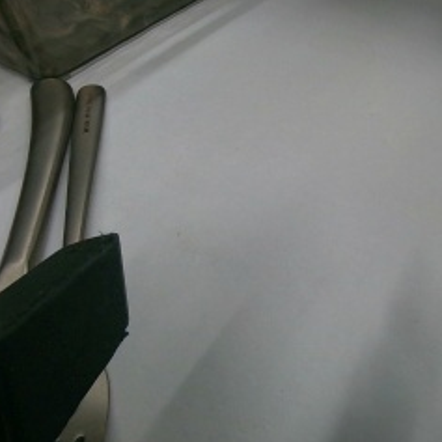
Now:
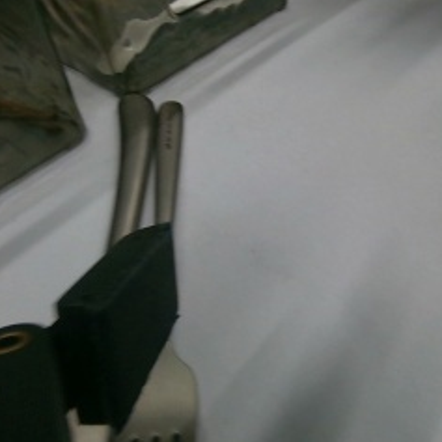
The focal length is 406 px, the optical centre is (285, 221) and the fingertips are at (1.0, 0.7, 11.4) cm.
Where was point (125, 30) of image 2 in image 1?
[32, 8]
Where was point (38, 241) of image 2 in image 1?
out of view
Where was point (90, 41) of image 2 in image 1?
out of view
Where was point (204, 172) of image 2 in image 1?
[126, 156]
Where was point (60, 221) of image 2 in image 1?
out of view
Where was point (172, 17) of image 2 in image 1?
out of view
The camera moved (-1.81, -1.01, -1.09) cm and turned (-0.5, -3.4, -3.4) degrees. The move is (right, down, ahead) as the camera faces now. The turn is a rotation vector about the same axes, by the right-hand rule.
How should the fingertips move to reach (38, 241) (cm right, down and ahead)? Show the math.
Same point in image 1: out of view, so can't triangulate
Depth ~ 15.8 cm
Right of the camera = (x - centre x) * depth / focal length = (38 - 285) * 15.8 / 406 = -9.6 cm
Down from the camera = (y - centre y) * depth / focal length = (241 - 221) * 15.8 / 406 = 0.8 cm
Offset = (right, down, depth) - fingertips = (-9.6, 0.8, 15.8) - (1.0, 0.7, 11.4) = (-10.6, 0.1, 4.4) cm
Would closing now pinch that exact spot? no
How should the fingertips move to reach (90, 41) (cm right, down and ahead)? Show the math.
Same point in image 1: out of view, so can't triangulate
Depth ~ 19.5 cm
Right of the camera = (x - centre x) * depth / focal length = (90 - 285) * 19.5 / 406 = -9.4 cm
Down from the camera = (y - centre y) * depth / focal length = (41 - 221) * 19.5 / 406 = -8.6 cm
Offset = (right, down, depth) - fingertips = (-9.4, -8.6, 19.5) - (1.0, 0.7, 11.4) = (-10.4, -9.3, 8.1) cm
Would closing now pinch that exact spot? no
